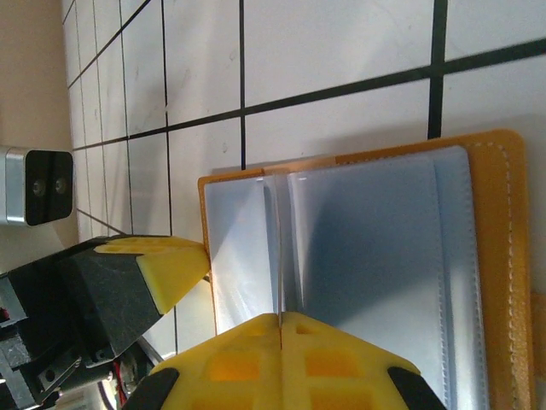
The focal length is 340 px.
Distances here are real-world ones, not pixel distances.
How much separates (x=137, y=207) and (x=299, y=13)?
0.796 ft

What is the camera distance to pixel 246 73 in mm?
168

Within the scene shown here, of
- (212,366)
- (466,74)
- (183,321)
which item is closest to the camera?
(212,366)

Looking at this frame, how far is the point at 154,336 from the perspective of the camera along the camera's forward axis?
310 mm

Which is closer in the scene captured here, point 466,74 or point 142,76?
point 466,74

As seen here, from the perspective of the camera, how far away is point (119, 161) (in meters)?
0.354

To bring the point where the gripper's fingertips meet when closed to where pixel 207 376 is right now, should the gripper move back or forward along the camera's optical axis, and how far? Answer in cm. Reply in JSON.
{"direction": "back", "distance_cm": 2.7}

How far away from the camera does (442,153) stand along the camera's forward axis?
0.299ft

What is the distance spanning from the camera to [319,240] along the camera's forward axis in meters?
0.127

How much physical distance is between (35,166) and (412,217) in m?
0.189

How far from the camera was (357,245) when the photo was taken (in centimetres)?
11.4

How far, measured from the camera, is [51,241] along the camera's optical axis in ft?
0.689

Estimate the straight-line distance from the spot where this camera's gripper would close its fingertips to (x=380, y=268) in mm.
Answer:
38

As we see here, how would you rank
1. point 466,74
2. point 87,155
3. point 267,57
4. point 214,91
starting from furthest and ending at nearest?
point 87,155, point 214,91, point 267,57, point 466,74

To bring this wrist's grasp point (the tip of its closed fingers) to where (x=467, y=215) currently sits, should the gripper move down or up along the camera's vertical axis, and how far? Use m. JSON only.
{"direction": "up", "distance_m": 0.033}

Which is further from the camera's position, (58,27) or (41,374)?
(58,27)

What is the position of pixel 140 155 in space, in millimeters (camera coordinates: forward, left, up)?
(300, 118, 48)

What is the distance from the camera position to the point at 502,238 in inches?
3.31

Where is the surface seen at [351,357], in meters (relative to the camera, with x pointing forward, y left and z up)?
(0.069, -0.016, -0.031)

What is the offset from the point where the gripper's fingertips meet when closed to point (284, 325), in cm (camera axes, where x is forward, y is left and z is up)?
(-1.2, -0.1, 0.6)

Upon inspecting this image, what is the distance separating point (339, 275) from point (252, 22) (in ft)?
0.408

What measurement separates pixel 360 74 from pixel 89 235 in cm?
51.2

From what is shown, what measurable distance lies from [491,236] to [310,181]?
63 millimetres

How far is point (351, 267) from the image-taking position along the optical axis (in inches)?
4.59

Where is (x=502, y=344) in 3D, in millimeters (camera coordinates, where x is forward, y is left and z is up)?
(84, -58, -34)

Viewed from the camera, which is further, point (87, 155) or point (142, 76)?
point (87, 155)

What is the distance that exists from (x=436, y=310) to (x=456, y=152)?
0.044 meters
